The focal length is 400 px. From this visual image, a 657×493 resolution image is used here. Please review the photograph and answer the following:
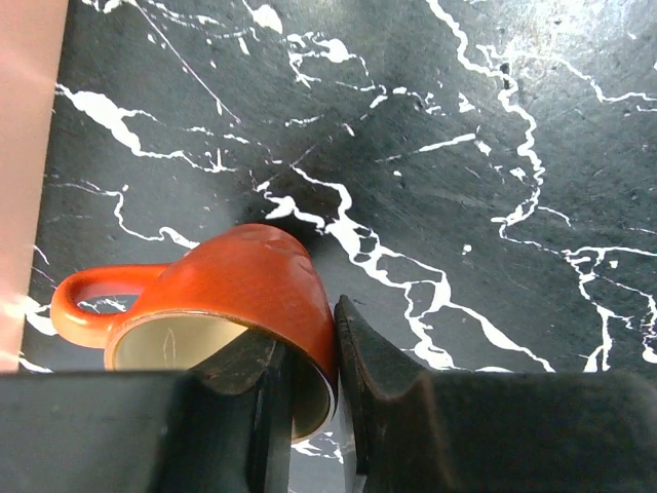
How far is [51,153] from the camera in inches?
6.05

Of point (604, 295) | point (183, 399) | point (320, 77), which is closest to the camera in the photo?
point (183, 399)

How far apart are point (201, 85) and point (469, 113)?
0.086 metres

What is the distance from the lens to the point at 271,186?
0.147 meters

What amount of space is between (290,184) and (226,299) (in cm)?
6.1

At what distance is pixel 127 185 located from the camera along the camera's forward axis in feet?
0.513

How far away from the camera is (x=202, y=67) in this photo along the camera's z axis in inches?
5.02

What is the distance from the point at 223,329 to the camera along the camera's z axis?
0.388 feet

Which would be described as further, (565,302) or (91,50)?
(565,302)

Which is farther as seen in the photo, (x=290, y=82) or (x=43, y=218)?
(x=43, y=218)

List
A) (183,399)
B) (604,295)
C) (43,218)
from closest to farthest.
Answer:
(183,399)
(604,295)
(43,218)

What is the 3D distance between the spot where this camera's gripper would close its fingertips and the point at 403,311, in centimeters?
4.2

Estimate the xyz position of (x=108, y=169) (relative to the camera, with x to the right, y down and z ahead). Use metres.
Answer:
(-0.082, -0.030, 0.154)

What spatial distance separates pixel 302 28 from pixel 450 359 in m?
0.144

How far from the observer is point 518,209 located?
136 mm

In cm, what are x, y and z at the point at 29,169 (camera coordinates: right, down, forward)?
(-10.9, -3.0, 14.9)

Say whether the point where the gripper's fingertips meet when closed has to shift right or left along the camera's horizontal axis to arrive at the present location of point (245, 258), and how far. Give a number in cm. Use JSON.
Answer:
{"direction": "left", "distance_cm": 1.8}

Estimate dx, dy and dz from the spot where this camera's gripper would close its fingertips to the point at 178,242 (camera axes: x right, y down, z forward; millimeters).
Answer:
(-58, -22, 18)

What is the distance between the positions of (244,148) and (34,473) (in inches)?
4.83

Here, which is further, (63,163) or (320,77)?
(63,163)

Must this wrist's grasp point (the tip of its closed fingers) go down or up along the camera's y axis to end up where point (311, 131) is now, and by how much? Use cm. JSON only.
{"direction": "up", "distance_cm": 5.8}

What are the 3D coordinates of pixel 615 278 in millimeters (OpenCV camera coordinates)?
(107, 11, 145)

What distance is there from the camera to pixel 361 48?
0.386 ft

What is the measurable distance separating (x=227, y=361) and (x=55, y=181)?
0.128 meters

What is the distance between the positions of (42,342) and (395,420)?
245mm

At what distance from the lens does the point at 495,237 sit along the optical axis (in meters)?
0.144

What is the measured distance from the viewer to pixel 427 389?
33 mm
